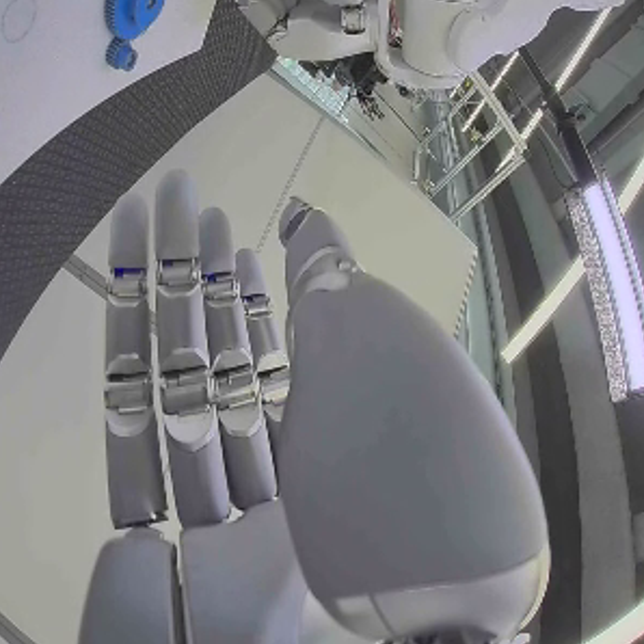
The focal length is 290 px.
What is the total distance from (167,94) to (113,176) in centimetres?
9.3

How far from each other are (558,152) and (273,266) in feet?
8.91

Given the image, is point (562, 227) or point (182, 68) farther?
point (562, 227)

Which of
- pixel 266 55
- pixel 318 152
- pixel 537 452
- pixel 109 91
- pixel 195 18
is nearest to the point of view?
pixel 109 91

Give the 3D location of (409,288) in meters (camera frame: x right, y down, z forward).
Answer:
(0.362, -0.110, 1.170)

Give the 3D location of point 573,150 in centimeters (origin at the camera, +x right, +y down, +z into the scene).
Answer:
(57.8, -31.7, 47.4)

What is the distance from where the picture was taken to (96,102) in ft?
0.53

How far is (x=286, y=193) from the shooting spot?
106.0 centimetres

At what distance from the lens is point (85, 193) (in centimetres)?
21.0

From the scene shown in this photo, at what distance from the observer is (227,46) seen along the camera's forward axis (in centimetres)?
31.8

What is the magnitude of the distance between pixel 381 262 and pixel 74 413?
1257 millimetres

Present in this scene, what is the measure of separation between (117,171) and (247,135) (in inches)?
36.10

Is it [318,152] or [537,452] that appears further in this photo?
[537,452]

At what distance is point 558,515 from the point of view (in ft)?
4.69

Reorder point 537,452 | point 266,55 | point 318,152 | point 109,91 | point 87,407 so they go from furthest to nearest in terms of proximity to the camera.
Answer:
point 537,452
point 318,152
point 87,407
point 266,55
point 109,91

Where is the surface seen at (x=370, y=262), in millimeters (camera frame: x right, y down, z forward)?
(194, -190, 1147)

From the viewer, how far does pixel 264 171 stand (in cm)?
105.4

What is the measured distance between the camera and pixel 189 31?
0.22m

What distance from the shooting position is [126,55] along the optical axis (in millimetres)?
144

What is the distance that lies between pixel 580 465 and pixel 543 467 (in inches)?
11.06

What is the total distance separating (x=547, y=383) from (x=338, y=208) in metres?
2.00

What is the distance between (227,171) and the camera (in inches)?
40.36

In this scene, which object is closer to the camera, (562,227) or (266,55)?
(266,55)
